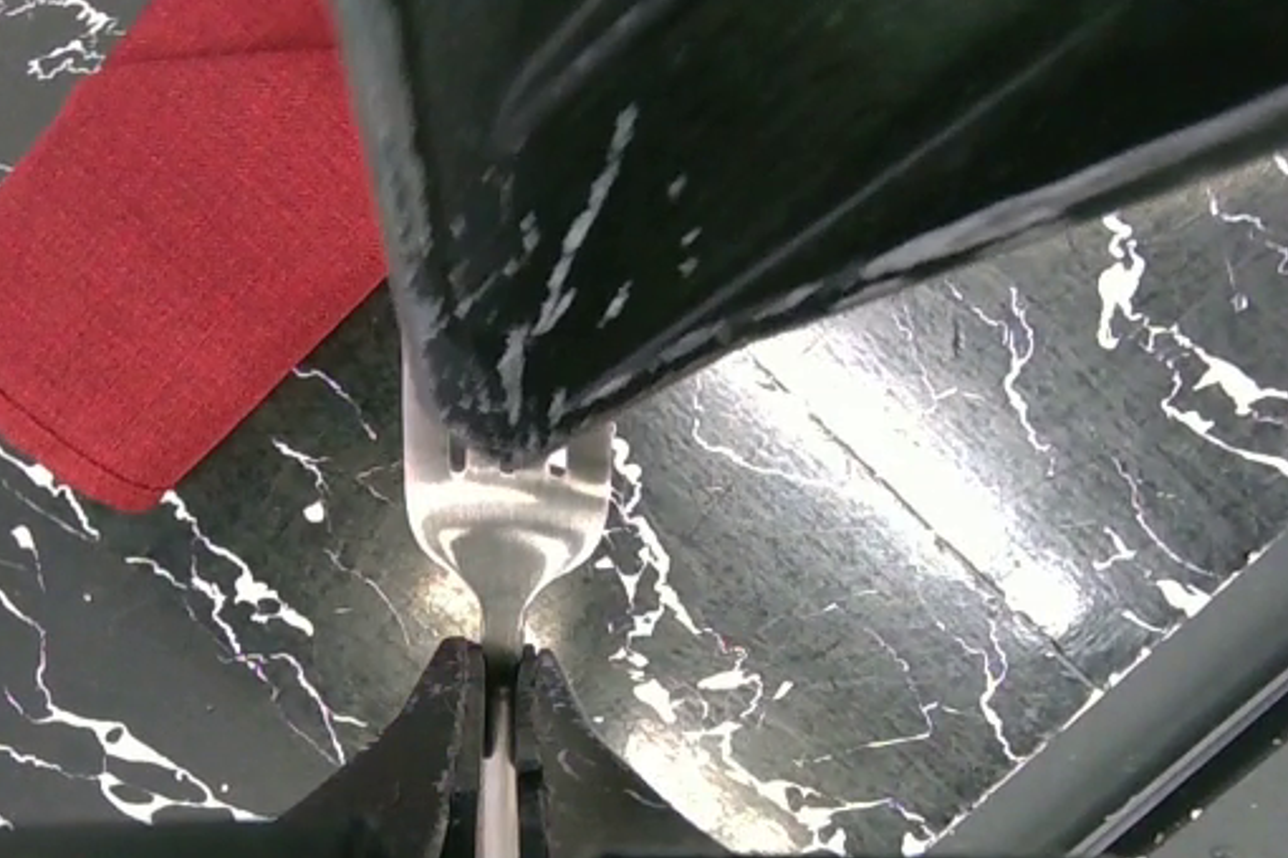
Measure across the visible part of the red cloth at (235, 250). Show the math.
Actual size: about 8.3 cm
Edges: (64, 108), (329, 328)
Apparent size = sqrt((329 - 64)^2 + (328 - 108)^2) = 344 px
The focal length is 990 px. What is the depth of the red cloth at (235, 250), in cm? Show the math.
Depth = focal length * actual size / apparent size = 990 * 8.3 / 344 = 23.9 cm
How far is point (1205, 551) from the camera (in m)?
0.26
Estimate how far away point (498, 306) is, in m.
0.08
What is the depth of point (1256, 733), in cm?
26.8
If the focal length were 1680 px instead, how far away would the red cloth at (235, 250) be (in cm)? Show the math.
Depth = focal length * actual size / apparent size = 1680 * 8.3 / 344 = 40.5 cm
